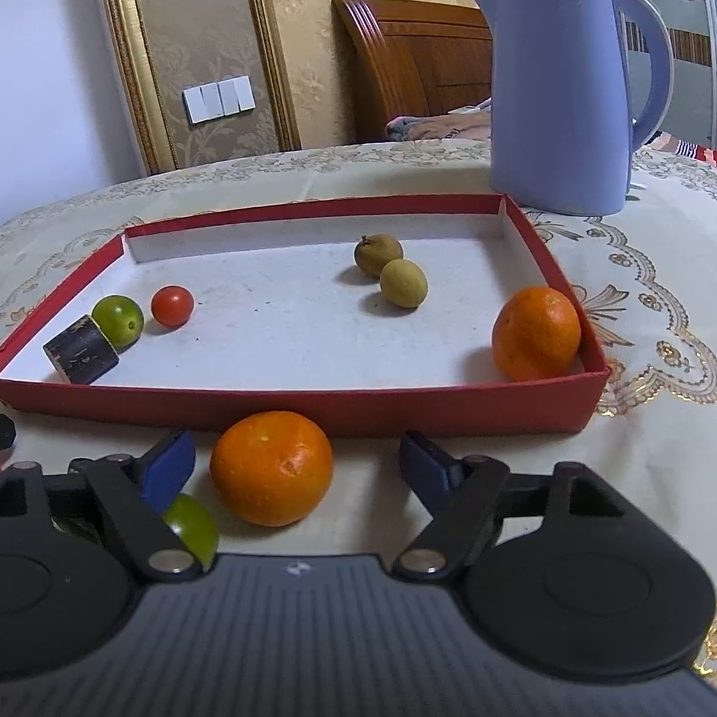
Q: With pixel x increasing to the right, is the image centre's x minus the blue kettle's x-coordinate negative or positive?
a. negative
b. positive
A: a. negative
Q: Suppose each object is pasted where the other one was. Is the blue kettle now to the right or left of the green fruit @ 118,315?
a. left
b. right
A: a. left
Q: Suppose the picture is rotated 270 degrees counterclockwise. Is the green fruit @ 118,315 then in the top or bottom half?
a. bottom
b. top
A: b. top
Q: Scanning this photo from bottom to top, which do you reach first, the blue kettle or the orange @ 272,461?
a. the blue kettle
b. the orange
A: b. the orange
